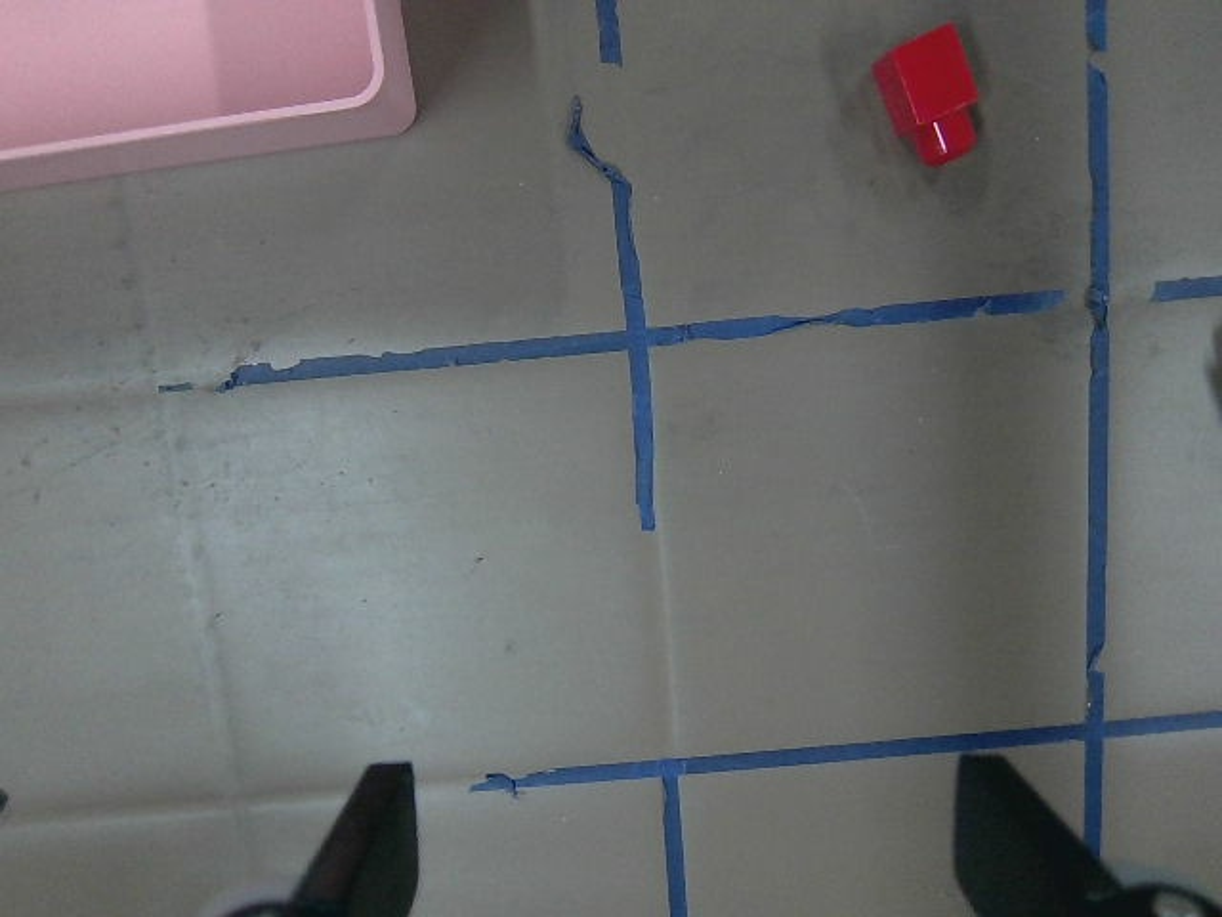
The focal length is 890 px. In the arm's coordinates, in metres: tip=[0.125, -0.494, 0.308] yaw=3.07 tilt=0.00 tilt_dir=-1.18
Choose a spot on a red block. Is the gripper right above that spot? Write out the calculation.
Red block: pixel (927, 85)
Going straight down, the gripper lands at: (640, 503)
Error right in the picture ≈ 0.136 m
Error up in the picture ≈ 0.198 m
Picture right, in the arm's axes = (cos(yaw), sin(yaw)) = (cos(3.07), sin(3.07)) = (-0.997, 0.072)
Picture up, in the arm's axes = (-sin(yaw), cos(yaw)) = (-0.072, -0.997)
Move = error right × picture right + error up × picture up = 0.136 × (-0.997, 0.072) + 0.198 × (-0.072, -0.997) = (-0.150, -0.188) m
Target = tip + move = (0.125, -0.494) + (-0.150, -0.188) = (-0.025, -0.682) m
Length of the move = √((-0.150)² + (-0.188)²) = 0.241 m
Lined up (within 0.02 m)? 0.241 ≥ 0.02, so no
